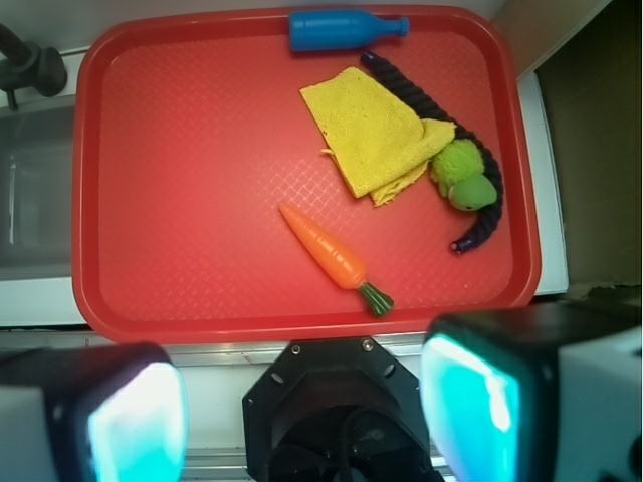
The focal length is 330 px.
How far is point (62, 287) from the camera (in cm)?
28.3
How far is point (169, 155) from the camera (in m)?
0.28
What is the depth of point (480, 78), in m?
0.29
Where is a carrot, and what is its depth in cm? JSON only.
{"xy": [327, 250], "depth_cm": 26.4}
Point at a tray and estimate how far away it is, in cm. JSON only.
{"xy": [190, 190], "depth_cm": 28.0}
